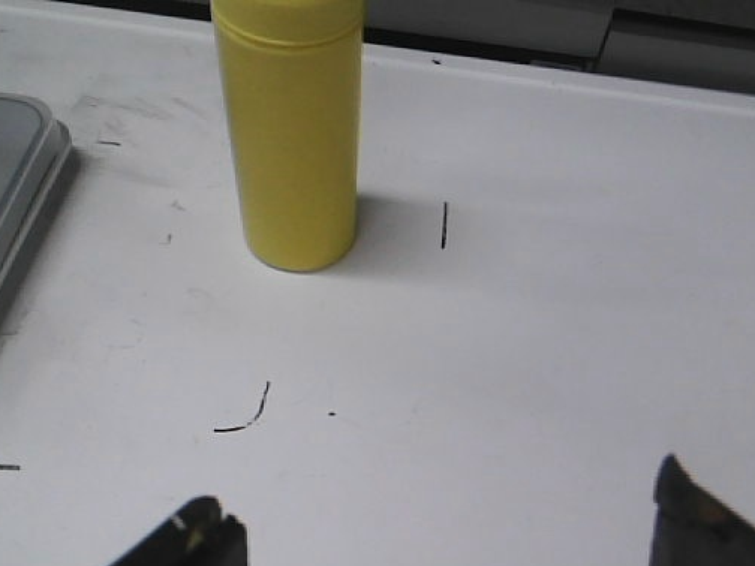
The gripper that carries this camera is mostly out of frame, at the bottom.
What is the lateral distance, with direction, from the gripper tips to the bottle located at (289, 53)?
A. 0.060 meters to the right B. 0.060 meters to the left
B. 0.060 meters to the left
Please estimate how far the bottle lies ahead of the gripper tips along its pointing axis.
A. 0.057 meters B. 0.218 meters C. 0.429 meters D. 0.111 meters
B. 0.218 meters
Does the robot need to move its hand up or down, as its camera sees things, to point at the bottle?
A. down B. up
B. up
